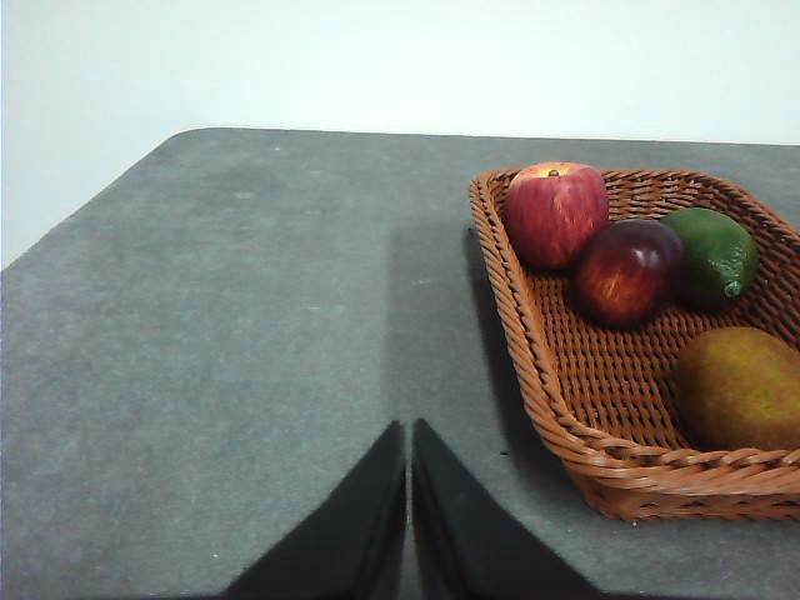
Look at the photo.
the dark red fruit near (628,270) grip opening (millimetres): 55
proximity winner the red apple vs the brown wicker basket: brown wicker basket
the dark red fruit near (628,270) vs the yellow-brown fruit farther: dark red fruit
